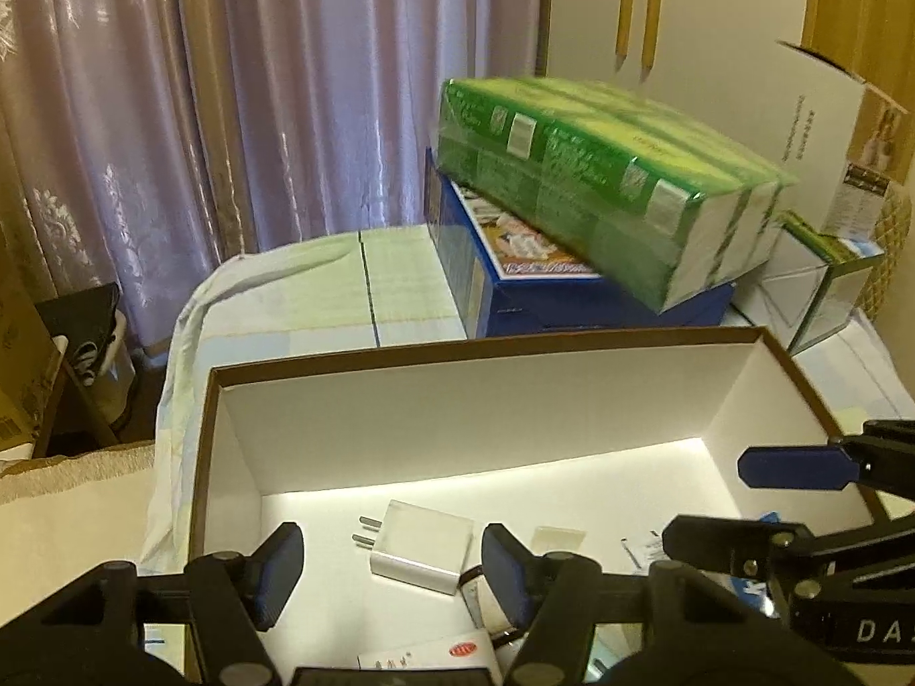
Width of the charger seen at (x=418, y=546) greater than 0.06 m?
No

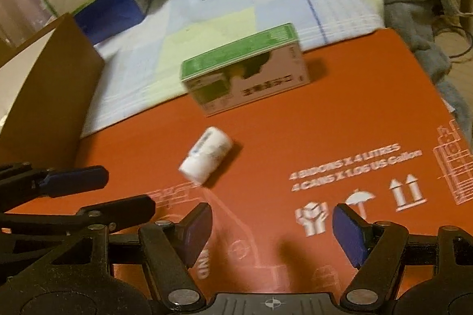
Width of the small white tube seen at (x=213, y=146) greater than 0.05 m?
No

